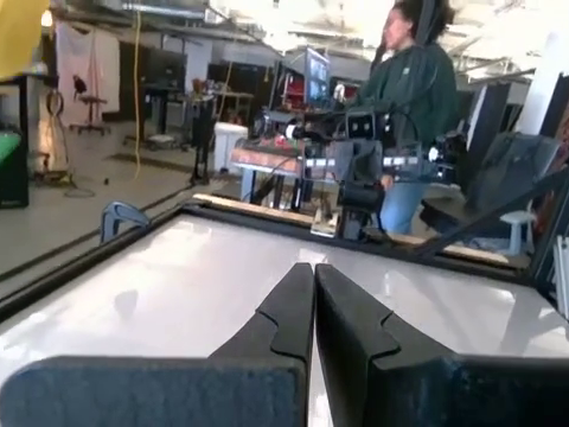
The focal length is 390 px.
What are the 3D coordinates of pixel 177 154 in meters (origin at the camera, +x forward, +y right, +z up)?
(5.309, -1.484, 0.811)

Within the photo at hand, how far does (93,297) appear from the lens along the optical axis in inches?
18.96

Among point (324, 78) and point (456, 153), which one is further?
point (324, 78)

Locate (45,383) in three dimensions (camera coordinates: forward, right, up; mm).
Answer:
(35, -22, -16)

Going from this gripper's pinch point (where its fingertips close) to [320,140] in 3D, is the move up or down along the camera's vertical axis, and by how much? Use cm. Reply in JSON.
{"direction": "up", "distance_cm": 36.4}

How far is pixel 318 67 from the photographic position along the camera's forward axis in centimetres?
315.9

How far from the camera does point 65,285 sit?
1.637 ft

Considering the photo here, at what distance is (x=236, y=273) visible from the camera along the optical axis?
60.4 centimetres

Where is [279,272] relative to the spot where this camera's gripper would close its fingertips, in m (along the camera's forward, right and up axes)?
(0.522, -0.018, -0.076)

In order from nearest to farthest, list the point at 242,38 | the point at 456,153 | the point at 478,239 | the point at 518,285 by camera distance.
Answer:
1. the point at 518,285
2. the point at 456,153
3. the point at 478,239
4. the point at 242,38

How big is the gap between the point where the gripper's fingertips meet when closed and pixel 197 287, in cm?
46.1

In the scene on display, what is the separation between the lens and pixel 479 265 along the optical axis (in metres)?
0.757

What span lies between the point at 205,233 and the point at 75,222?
2.520 meters

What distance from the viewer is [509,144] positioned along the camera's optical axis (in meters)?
2.544

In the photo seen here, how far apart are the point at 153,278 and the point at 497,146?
2.717 m

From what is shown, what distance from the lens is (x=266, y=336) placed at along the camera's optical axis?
0.212 feet

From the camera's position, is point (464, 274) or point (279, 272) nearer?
point (279, 272)

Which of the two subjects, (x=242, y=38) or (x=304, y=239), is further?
(x=242, y=38)

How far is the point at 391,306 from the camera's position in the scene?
57.4 centimetres

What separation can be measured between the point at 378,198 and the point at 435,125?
47.32 inches

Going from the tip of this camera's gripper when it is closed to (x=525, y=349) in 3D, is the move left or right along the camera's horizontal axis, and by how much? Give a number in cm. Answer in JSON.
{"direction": "right", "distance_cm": 31.9}

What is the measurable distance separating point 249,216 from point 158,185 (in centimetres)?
343.7

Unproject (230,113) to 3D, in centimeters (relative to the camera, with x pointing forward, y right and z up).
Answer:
(512.5, -71.9, 133.4)

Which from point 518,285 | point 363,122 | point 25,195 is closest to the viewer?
point 363,122

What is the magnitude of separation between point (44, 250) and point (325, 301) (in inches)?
108.06

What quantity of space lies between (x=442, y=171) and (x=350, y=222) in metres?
1.208

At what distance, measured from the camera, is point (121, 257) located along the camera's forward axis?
596mm
